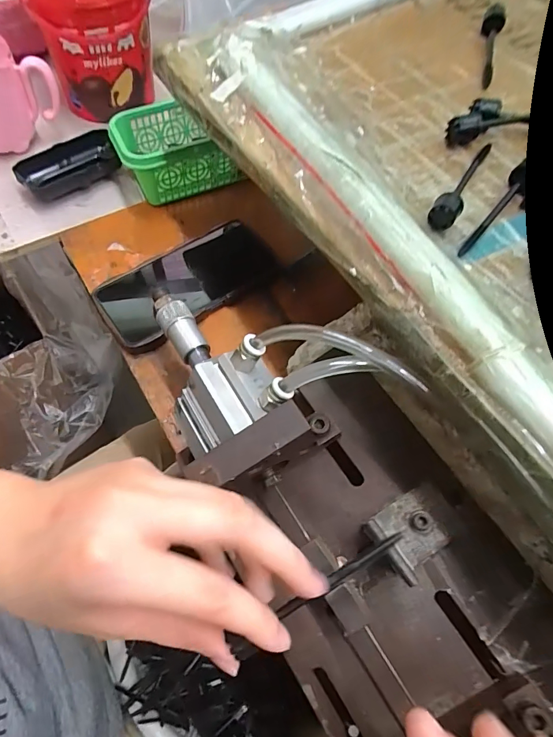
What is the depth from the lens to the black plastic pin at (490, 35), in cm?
29.8
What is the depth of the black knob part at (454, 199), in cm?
23.8
